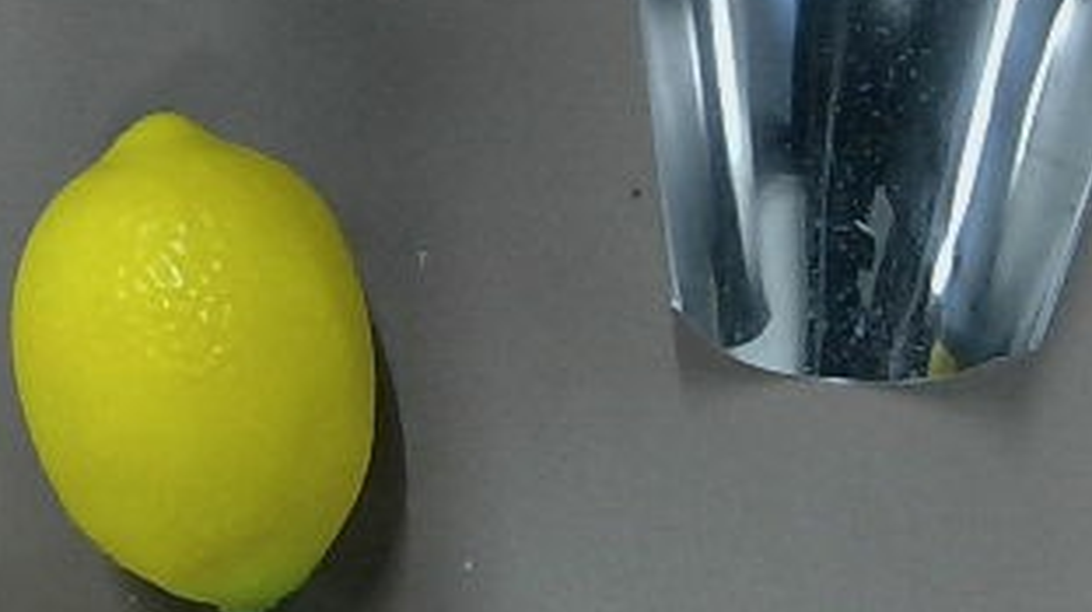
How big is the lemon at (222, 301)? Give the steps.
Physical size ≈ 7.6 cm
Edge pixels: (109, 550), (284, 165)
Size in the image = sqrt((284 - 109)^2 + (550 - 165)^2) = 423 px
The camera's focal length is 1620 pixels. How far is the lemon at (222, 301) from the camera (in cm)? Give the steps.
Depth = focal length * physical size / size in the image = 1620 * 7.6 / 423 = 29.1 cm
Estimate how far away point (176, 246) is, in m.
0.280
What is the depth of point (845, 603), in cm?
32.7
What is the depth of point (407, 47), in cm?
33.8
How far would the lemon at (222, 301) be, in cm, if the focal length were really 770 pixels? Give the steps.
Depth = focal length * physical size / size in the image = 770 * 7.6 / 423 = 13.8 cm
